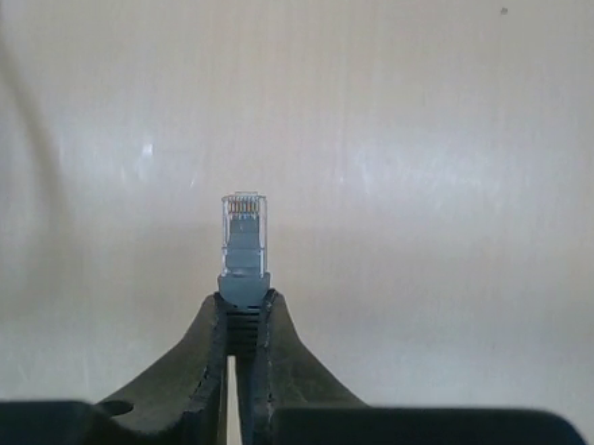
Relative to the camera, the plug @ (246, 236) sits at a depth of 13.2 centimetres.
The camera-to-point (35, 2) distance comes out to 20.3 centimetres.
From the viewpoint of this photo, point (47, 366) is 20.0 centimetres away.
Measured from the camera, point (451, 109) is 21.7 centimetres away.
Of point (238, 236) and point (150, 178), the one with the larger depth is point (150, 178).
